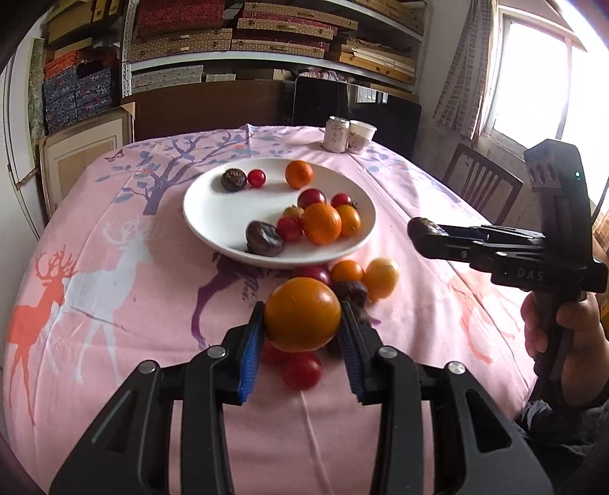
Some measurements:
depth to the white plate: 296 millimetres
wooden chair pixel: 479,182
pixel of the paper cup: 362,136
